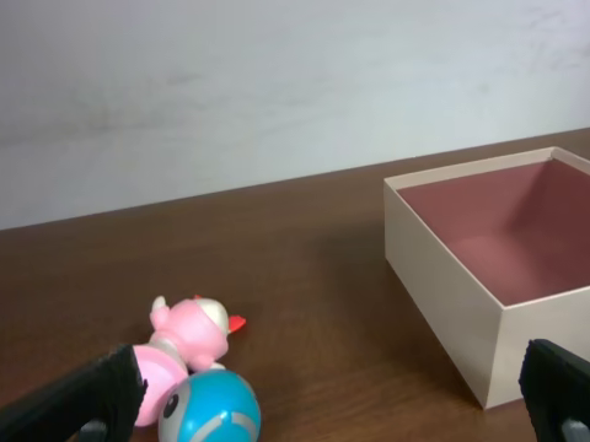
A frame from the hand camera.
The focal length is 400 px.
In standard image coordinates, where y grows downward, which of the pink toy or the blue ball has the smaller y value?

the pink toy

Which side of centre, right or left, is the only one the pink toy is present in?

left

